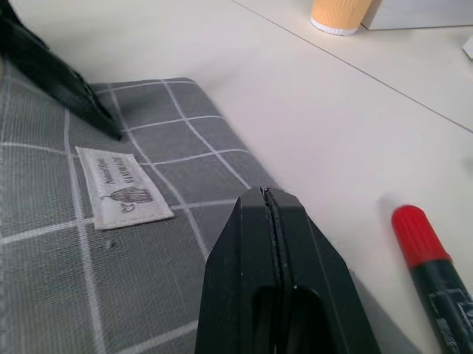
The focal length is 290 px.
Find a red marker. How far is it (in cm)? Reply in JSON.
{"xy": [429, 266], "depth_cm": 13.7}
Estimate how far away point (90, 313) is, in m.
0.083
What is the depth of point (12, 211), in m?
0.096
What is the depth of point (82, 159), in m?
0.129
